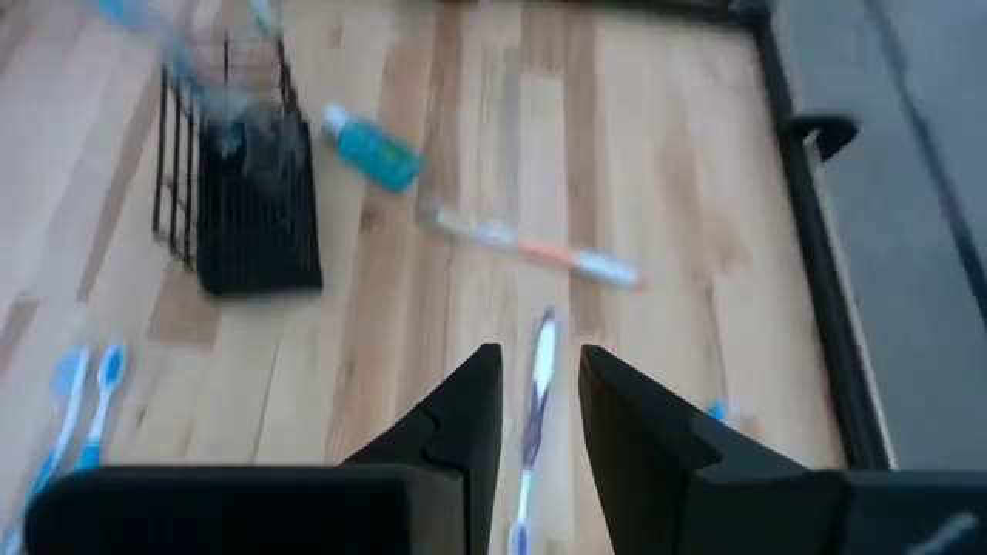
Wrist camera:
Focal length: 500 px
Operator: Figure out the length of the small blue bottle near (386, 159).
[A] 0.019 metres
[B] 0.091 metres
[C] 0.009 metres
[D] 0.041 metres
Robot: B
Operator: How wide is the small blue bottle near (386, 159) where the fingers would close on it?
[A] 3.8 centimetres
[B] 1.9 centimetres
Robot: A
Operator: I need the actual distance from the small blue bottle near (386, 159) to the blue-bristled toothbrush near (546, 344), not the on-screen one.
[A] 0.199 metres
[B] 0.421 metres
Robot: A
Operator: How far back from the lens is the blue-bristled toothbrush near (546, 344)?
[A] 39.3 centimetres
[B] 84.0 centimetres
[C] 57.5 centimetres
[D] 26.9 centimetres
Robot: A
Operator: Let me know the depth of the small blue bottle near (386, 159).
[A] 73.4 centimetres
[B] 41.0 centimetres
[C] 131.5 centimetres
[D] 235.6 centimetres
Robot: B
